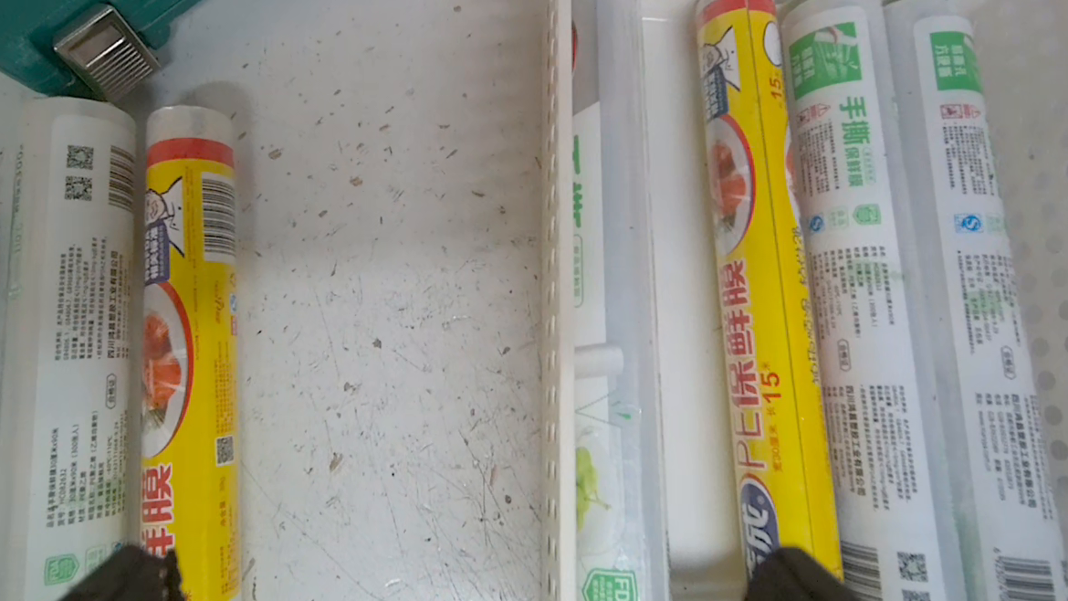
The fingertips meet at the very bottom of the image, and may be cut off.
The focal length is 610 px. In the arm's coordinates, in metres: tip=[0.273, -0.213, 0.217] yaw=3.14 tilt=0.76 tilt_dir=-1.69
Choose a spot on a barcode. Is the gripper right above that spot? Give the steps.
Barcode: pixel (1027, 582)
Where the gripper would land: (416, 470)
Error right in the picture ≈ 0.257 m
Error up in the picture ≈ -0.041 m
Picture right, in the arm's axes = (cos(yaw), sin(yaw)) = (cos(3.14), sin(3.14)) = (-1.000, 0.002)
Picture up, in the arm's axes = (-sin(yaw), cos(yaw)) = (-0.002, -1.000)
Move = error right × picture right + error up × picture up = 0.257 × (-1.000, 0.002) + (-0.041) × (-0.002, -1.000) = (-0.257, 0.042) m
Target = tip + move = (0.273, -0.213) + (-0.257, 0.042) = (0.016, -0.171) m
Distance to move = √((-0.257)² + 0.042²) = 0.260 m
Lined up (within 0.02 m)? 0.260 ≥ 0.02, so no
